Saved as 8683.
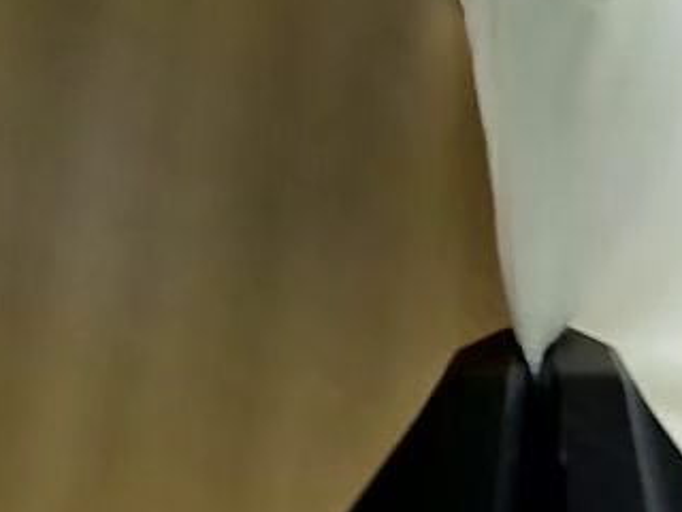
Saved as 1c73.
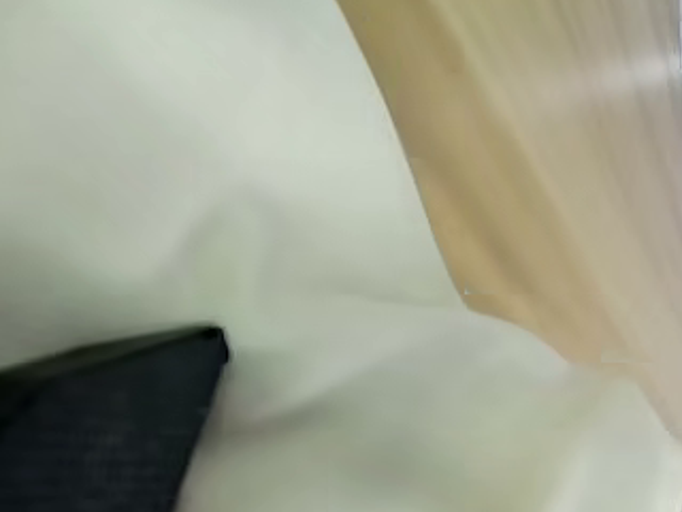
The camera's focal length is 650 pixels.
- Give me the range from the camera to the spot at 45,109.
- 0.093m
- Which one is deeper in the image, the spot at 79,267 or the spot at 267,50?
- the spot at 267,50
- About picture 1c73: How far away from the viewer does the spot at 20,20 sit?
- 0.090m
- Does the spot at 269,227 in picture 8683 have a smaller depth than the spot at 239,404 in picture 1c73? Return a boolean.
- false
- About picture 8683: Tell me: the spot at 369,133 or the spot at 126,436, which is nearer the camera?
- the spot at 126,436
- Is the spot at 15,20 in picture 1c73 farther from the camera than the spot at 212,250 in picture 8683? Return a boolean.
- false
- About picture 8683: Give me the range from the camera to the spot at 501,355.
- 0.078m
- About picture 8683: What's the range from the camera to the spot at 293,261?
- 0.131m
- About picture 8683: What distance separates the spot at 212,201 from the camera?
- 0.130m
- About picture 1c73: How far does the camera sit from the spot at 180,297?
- 0.103m
